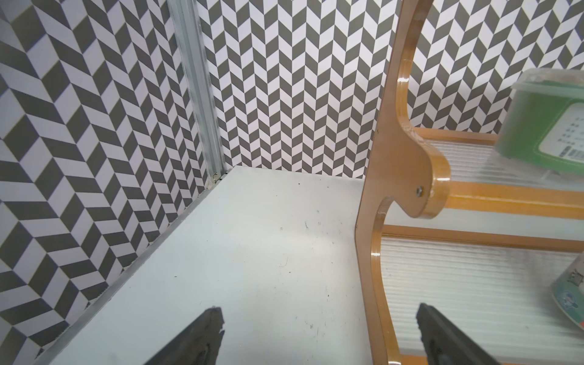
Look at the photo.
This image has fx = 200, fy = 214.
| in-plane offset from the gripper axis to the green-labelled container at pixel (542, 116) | right by 167 millimeters, up by 70 millimeters |
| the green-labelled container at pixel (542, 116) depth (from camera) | 144 millimeters |
